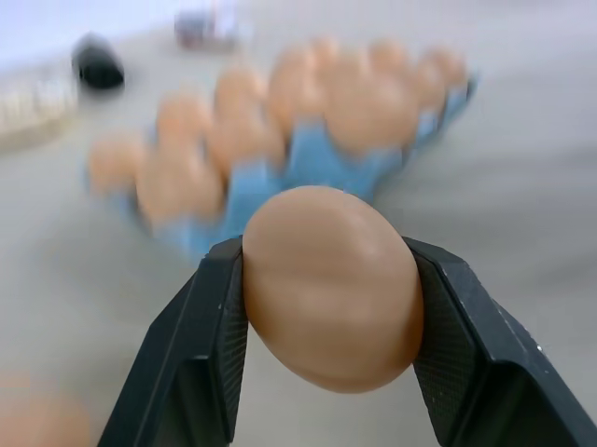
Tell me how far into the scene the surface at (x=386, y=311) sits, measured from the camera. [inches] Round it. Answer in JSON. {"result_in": 3}
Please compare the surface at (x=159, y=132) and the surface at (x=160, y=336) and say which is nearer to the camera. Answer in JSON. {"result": "surface at (x=160, y=336)"}
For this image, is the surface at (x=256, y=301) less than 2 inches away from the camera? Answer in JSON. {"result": false}
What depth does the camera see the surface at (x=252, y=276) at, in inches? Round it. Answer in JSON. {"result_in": 3}
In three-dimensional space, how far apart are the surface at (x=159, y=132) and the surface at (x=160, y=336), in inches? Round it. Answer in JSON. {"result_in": 7}
